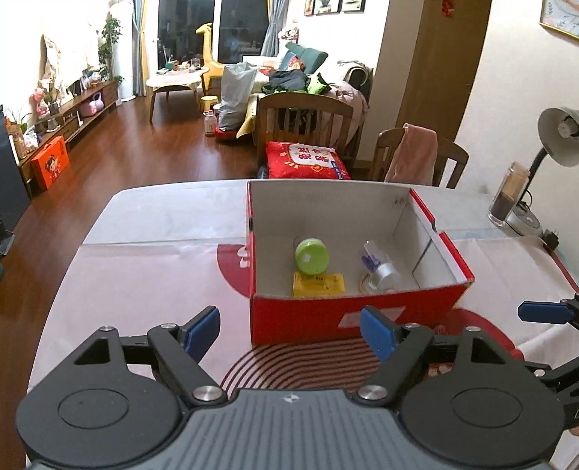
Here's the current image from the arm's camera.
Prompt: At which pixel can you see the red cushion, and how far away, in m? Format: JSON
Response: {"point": [306, 160], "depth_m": 1.15}

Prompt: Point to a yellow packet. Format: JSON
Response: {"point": [317, 285]}

